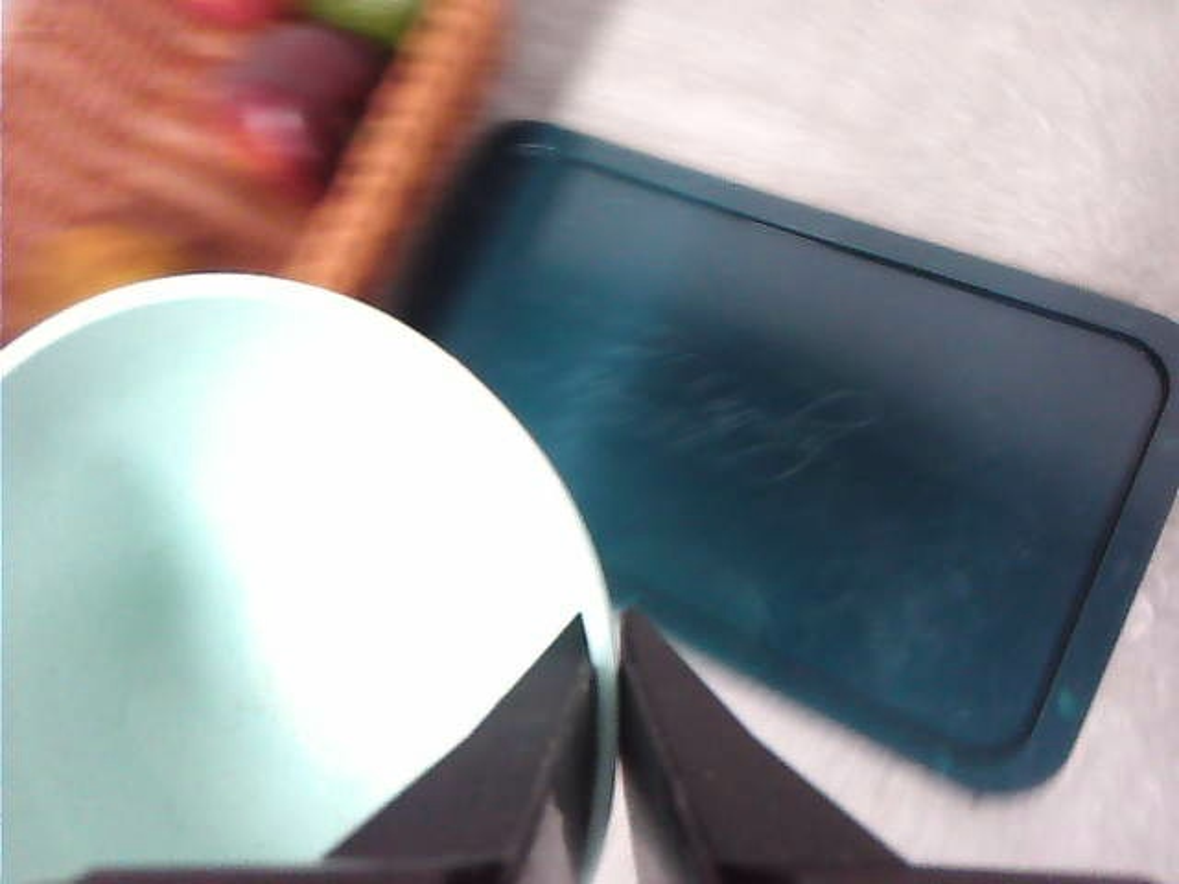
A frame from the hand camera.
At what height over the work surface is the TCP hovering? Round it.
around 17 cm
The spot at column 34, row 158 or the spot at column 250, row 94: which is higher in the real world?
the spot at column 250, row 94
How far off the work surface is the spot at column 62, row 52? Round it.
around 5 cm
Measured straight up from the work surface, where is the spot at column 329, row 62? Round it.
around 6 cm
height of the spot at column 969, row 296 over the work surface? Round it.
around 0 cm
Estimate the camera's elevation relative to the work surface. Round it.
around 29 cm
